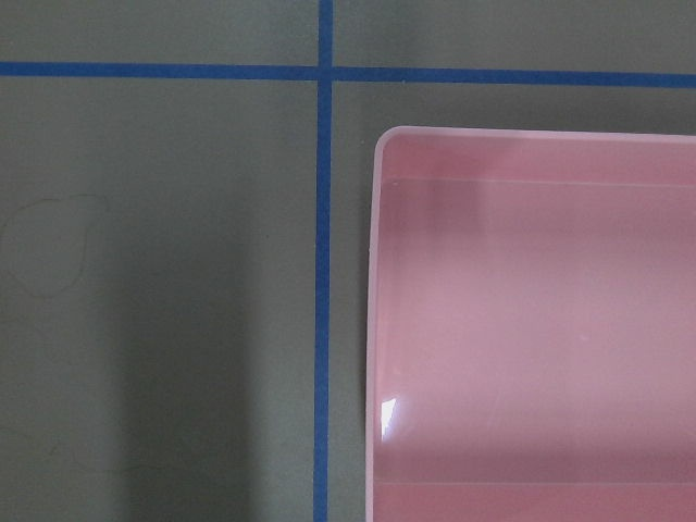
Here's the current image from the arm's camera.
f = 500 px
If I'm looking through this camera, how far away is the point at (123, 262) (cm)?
Approximately 35.7 centimeters.
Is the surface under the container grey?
Yes, the surface is grey.
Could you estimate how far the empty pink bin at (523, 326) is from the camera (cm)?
Approximately 36.0 centimeters.
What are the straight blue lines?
They look like strips of blue tape that cross on the surface.
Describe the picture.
An empty pink plastic bin, partly out of view on the right, sits on a grey surface marked with crossing blue lines.
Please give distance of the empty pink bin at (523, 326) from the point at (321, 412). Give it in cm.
Approximately 15.8 centimeters.
